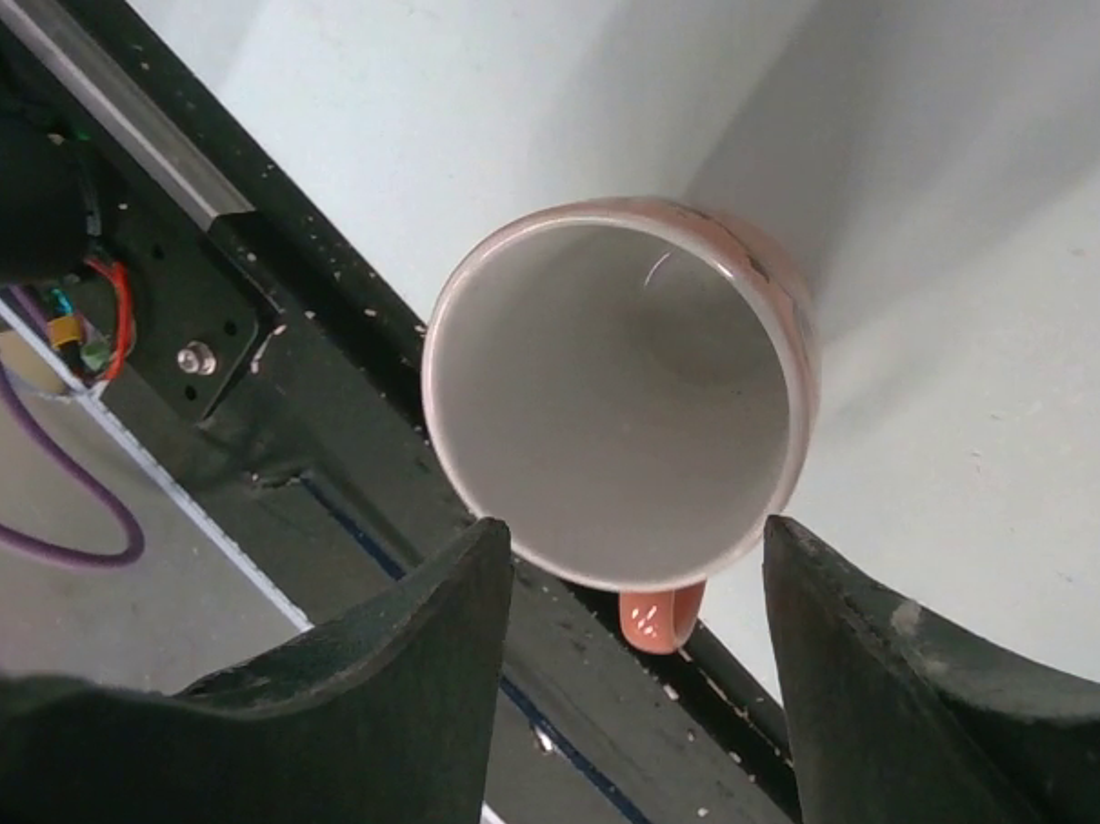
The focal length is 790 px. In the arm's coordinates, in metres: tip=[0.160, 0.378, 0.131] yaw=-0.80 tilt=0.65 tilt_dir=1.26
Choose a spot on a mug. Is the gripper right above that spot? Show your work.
Mug: at (617, 391)
Where the gripper would land: (754, 391)
Gap right in the image ≈ -0.034 m
Gap up in the image ≈ 0.004 m
Image right, in the arm's axes = (cos(yaw), sin(yaw)) = (cos(-0.80), sin(-0.80)) = (0.697, -0.717)
Image up, in the arm's axes = (-sin(yaw), cos(yaw)) = (0.717, 0.697)
Move = gap right × image right + gap up × image up = -0.034 × (0.697, -0.717) + 0.004 × (0.717, 0.697) = (-0.021, 0.027) m
New position = tip + move = (0.160, 0.378) + (-0.021, 0.027) = (0.139, 0.405) m
Distance to move = √((-0.021)² + 0.027²) = 0.034 m
Lined up (within 0.02 m)? 0.034 ≥ 0.02, so no
